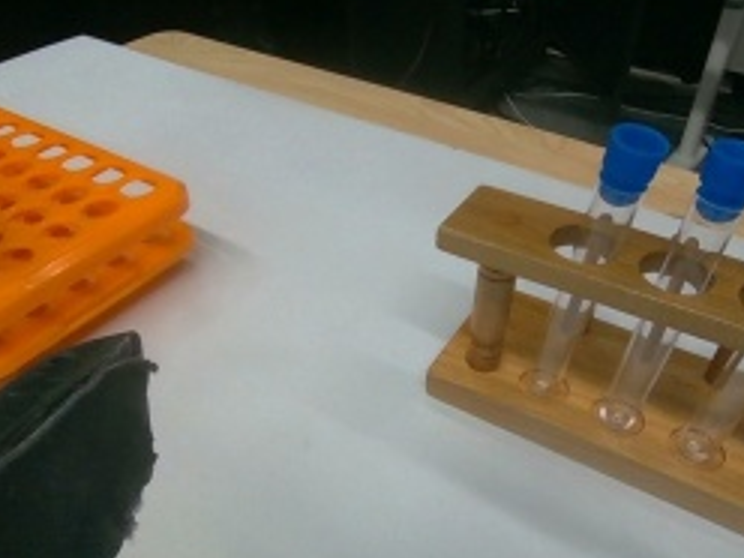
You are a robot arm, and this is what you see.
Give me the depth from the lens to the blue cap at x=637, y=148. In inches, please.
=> It's roughly 7.0 inches from the lens.
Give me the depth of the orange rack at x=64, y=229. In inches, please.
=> It's roughly 11.4 inches from the lens.
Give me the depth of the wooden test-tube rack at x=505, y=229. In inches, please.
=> It's roughly 8.6 inches from the lens.
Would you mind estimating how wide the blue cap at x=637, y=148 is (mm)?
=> The blue cap at x=637, y=148: about 14 millimeters.
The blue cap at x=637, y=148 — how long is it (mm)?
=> It's 19 millimeters long.
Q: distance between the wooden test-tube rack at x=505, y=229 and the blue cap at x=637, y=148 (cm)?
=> Somewhere around 5.2 centimeters.
